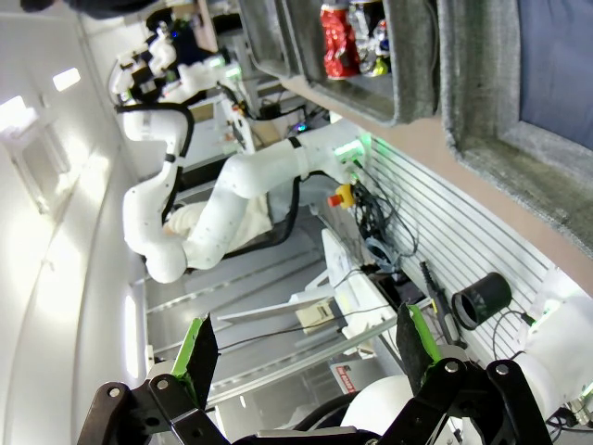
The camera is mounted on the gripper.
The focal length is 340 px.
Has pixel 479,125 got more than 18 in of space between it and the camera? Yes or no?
no
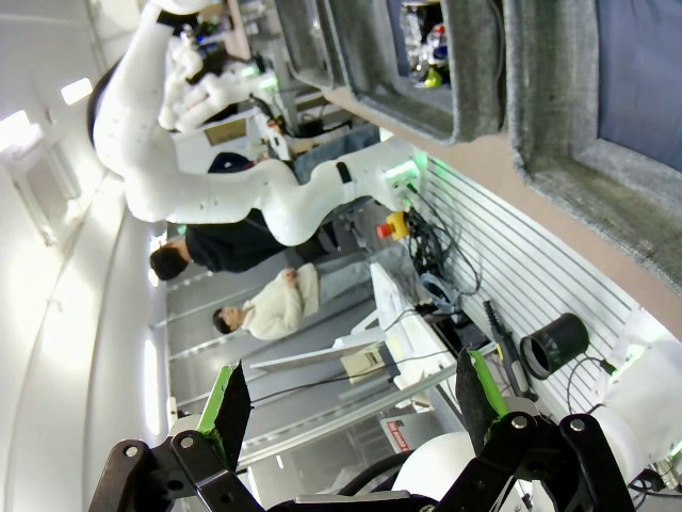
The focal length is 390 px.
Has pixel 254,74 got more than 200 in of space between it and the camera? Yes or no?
no
